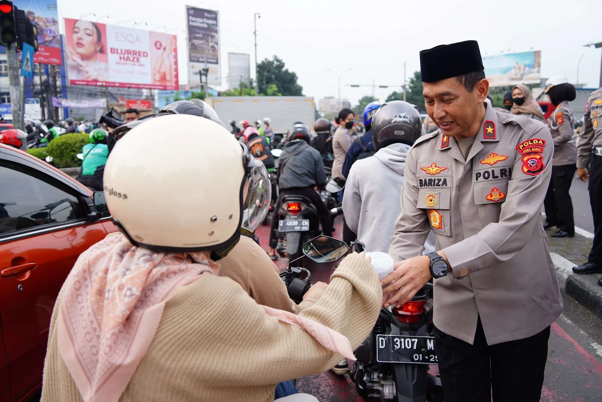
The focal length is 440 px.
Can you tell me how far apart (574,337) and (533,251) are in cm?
251

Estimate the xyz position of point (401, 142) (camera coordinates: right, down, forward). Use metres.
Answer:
(0.70, -0.41, 3.05)

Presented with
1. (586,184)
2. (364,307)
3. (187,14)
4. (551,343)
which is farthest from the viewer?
(187,14)

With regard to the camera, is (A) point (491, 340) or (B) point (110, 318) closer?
(B) point (110, 318)

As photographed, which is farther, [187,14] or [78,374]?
[187,14]

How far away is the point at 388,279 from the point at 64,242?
204cm

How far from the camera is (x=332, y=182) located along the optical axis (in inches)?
155

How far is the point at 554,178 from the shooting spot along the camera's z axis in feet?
19.9

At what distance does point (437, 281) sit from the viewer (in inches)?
78.1

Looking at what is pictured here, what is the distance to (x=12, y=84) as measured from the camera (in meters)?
7.26

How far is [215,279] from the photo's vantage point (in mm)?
1117

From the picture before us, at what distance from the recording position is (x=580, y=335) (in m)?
3.72

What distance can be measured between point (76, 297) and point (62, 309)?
5cm

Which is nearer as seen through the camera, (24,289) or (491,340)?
(491,340)

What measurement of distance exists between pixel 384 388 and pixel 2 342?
204cm

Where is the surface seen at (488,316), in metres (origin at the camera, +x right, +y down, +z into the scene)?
(0.77, 0.48, 1.81)

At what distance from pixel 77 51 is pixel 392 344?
43.4 meters

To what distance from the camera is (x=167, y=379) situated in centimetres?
105

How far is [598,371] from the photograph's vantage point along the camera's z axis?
125 inches

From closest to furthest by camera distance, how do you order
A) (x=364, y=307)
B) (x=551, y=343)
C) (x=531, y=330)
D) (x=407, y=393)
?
(x=364, y=307)
(x=531, y=330)
(x=407, y=393)
(x=551, y=343)

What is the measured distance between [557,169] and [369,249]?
4.44 m

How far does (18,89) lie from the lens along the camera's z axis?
290 inches

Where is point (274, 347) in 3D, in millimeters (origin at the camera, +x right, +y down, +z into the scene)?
(-68, 379, 1131)
